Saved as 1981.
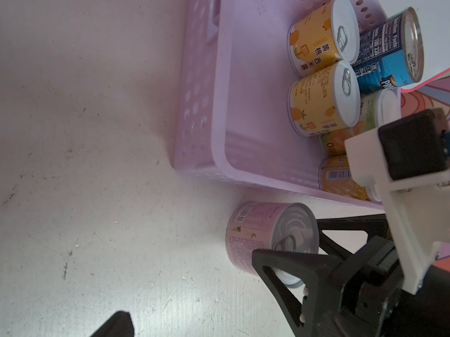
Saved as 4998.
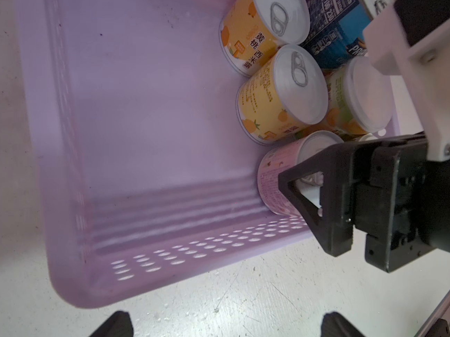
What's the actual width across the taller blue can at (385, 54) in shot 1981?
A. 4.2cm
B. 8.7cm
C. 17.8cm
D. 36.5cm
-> B
